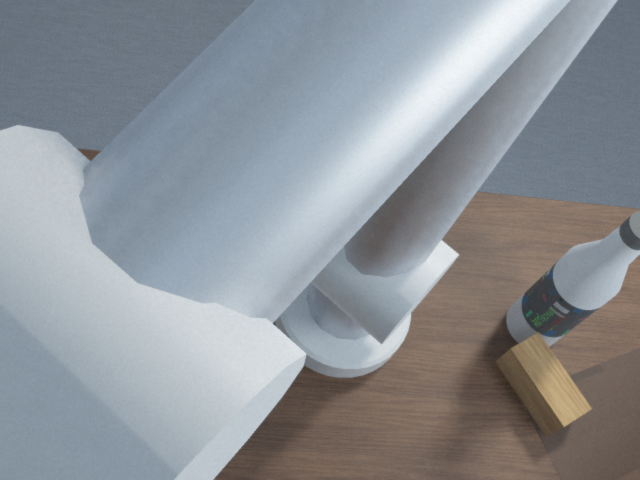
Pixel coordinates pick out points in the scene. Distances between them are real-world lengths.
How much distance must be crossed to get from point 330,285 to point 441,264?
0.321ft

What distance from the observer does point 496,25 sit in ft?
0.91

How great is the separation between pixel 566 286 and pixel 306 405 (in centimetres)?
27.6

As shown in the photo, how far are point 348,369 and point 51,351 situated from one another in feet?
2.00

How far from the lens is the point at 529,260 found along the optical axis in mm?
952

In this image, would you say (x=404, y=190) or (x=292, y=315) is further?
(x=292, y=315)

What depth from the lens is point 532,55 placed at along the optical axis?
1.523ft

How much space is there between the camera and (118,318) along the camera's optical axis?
0.23 metres

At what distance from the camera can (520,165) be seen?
6.712 ft

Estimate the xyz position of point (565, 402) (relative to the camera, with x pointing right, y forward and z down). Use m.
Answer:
(0.246, 0.833, 0.163)

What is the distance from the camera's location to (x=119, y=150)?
0.26 metres

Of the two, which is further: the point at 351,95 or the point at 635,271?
the point at 635,271

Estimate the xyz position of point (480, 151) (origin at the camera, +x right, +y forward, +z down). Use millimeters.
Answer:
(105, 545, -58)

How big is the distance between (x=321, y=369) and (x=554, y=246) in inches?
12.97

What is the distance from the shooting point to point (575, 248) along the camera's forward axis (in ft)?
2.60

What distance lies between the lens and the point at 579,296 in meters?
0.78

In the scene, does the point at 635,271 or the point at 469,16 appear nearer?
the point at 469,16
